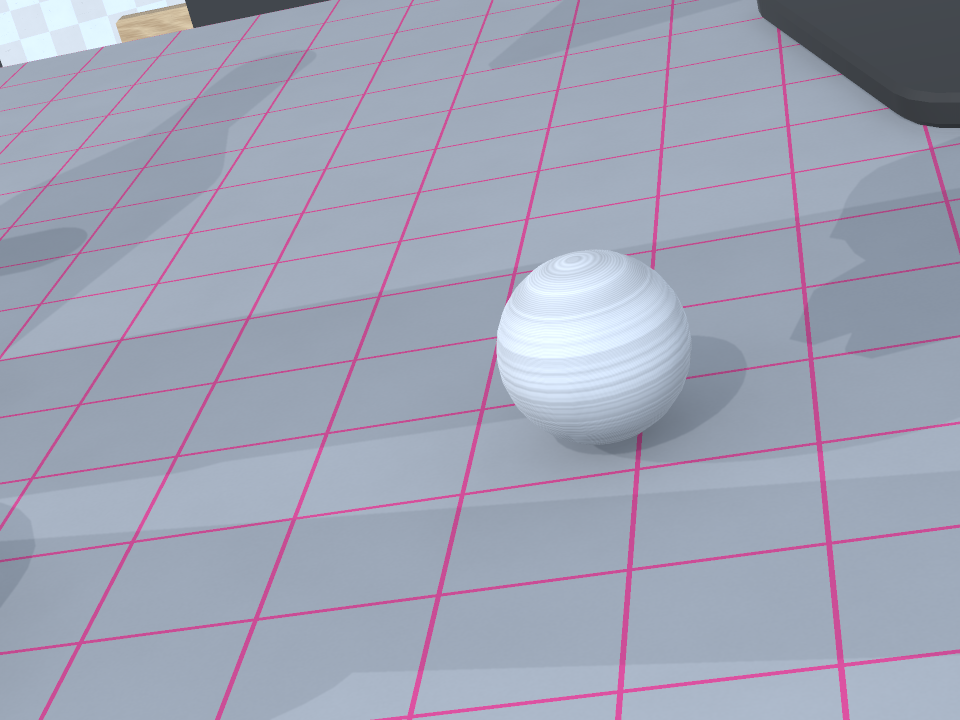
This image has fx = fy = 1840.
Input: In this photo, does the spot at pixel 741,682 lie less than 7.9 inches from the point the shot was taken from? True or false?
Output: False
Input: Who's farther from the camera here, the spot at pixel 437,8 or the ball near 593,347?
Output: The spot at pixel 437,8
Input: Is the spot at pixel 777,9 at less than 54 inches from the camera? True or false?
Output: True
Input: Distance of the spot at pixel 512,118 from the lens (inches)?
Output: 23.0 inches
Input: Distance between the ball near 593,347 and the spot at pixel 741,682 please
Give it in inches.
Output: 3.2 inches
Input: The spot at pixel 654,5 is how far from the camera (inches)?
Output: 26.1 inches
